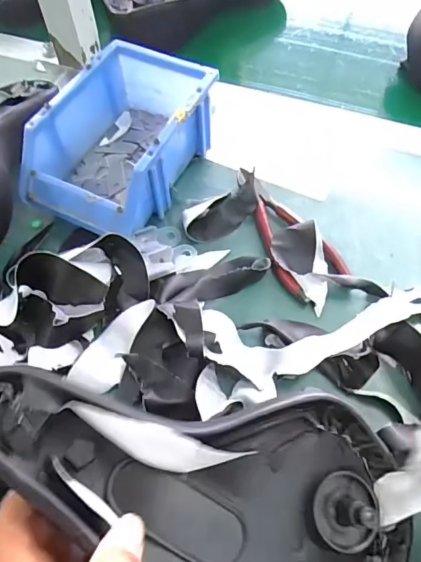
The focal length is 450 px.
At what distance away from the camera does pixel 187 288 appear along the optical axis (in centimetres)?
37.3

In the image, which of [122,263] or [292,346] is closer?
[292,346]

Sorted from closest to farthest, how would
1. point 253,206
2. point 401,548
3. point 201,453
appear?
1. point 201,453
2. point 401,548
3. point 253,206

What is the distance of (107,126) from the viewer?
0.480 metres

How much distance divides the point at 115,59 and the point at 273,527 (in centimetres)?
43.1

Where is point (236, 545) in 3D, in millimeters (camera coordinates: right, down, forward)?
(13, 137, 231)

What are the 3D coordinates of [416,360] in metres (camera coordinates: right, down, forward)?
(0.158, 0.061, 0.343)

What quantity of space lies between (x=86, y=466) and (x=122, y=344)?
13.1 centimetres

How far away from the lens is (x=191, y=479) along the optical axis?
229 mm

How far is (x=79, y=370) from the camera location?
1.097 ft

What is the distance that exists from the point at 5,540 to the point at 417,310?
1.007 ft

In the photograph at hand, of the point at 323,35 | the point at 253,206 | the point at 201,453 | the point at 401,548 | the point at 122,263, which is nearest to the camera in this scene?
the point at 201,453

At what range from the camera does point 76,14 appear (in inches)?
19.47

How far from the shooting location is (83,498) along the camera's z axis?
0.214 meters

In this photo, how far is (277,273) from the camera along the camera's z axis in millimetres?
389

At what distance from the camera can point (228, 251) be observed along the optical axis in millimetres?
407

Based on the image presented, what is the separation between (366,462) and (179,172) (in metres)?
0.306

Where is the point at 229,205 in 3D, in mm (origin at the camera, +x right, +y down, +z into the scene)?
(18, -70, 414)

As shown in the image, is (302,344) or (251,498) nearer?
(251,498)

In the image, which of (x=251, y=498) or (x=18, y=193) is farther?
(x=18, y=193)

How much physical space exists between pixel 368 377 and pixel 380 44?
0.462 metres

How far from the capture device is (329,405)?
0.249 metres

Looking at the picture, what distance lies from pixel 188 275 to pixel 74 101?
19.9cm
